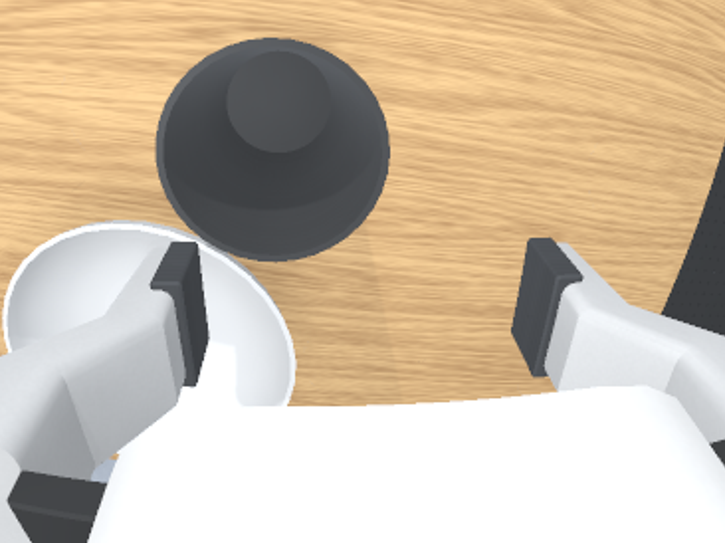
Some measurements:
Q1. How far does the camera sit from the cup at (272,149)?
(a) 11.3 in
(b) 26.6 in
(c) 17.3 in
A1. (a)

Q2. What's the z-distance of point (238,109) from the camera?
(a) 1.9 in
(b) 3.4 in
(c) 6.0 in
(d) 10.8 in
A2. (d)

Q3. Is the bowl at (100,272) out past 20 in from the camera?
(a) Yes
(b) No
A3. (b)

